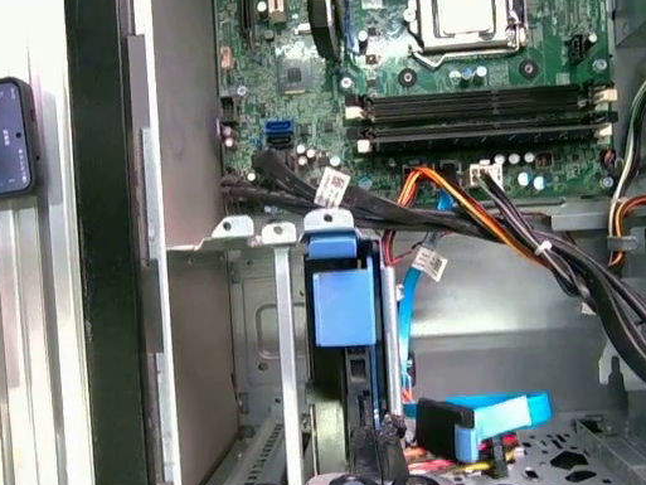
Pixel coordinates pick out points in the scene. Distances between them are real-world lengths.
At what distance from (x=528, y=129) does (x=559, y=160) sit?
0.095ft

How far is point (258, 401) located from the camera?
33.4 centimetres

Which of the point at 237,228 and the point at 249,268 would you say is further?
the point at 249,268

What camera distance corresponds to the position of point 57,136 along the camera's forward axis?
35.1 centimetres

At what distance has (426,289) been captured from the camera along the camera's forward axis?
329 millimetres

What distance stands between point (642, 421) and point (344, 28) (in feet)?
0.97

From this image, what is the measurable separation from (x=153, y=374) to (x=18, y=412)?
25.5 cm

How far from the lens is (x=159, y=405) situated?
170mm

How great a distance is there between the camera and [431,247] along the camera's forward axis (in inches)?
10.82

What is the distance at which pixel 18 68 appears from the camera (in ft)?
1.16

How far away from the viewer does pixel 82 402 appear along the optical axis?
0.35m

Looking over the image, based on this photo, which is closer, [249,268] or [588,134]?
[588,134]

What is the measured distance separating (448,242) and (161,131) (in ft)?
0.63

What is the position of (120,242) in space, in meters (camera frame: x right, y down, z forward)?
(-0.066, 0.000, 0.166)

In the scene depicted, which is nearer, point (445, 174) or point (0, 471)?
point (445, 174)

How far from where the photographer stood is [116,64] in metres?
0.17

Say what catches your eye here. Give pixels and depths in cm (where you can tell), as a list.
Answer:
- disk (346,304): 17.6 cm
- blue flat cable (484,418)

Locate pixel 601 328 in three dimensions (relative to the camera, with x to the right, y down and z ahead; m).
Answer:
(0.183, 0.056, 0.318)
